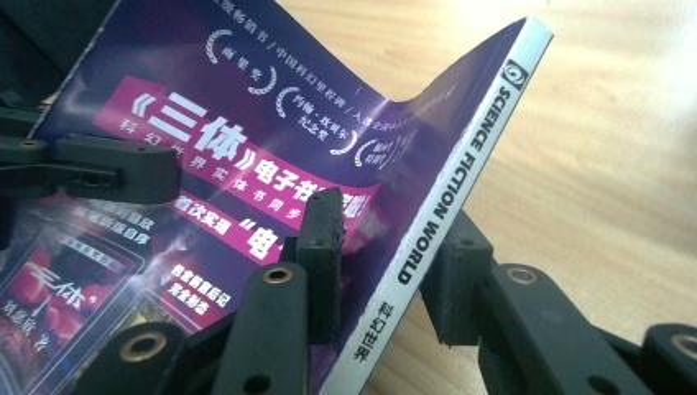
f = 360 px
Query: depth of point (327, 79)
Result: 18.9 centimeters
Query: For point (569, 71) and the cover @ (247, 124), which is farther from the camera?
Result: point (569, 71)
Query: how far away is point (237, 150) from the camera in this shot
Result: 18.1 centimeters
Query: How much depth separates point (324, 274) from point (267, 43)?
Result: 10.5 centimeters
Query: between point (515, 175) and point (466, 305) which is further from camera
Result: point (515, 175)
